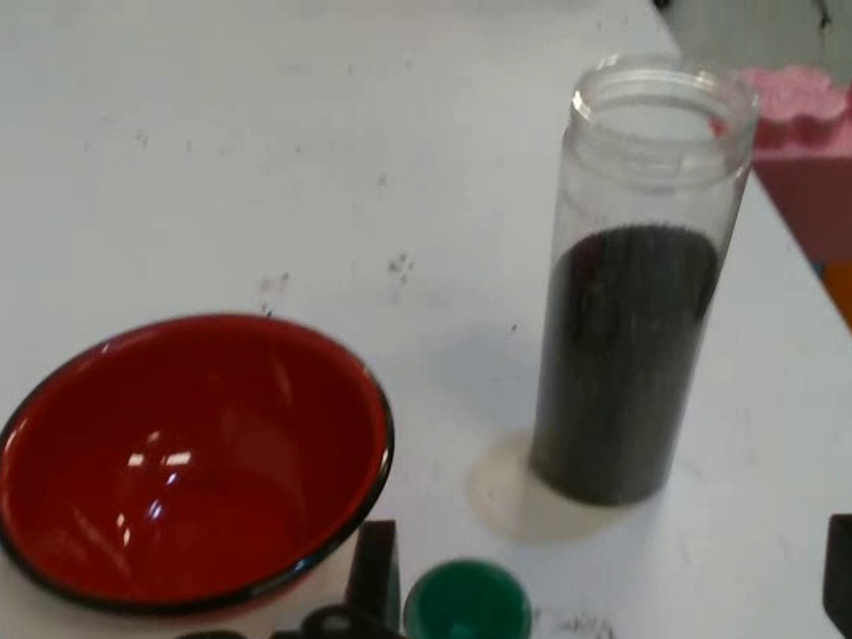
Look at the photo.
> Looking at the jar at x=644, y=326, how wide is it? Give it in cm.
5.9 centimeters
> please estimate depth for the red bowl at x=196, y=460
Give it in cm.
43.5 centimeters
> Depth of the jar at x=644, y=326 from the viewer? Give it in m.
0.354 meters
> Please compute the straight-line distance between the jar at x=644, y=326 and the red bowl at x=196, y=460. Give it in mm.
209 millimeters
